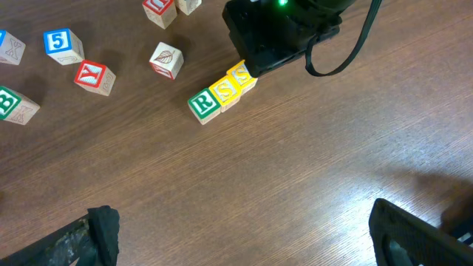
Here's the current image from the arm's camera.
> Left or right of the claw is the yellow-faced cube seen at 225,89?
left
> How far is the blue-lettered cube seen at 12,45 from my fingertips (inches)?
14.7
> Determine if the end effector, advanced 15 inches along its pointing direction, would still be short of the yellow-faced cube seen at 225,89. Return a boolean.
False
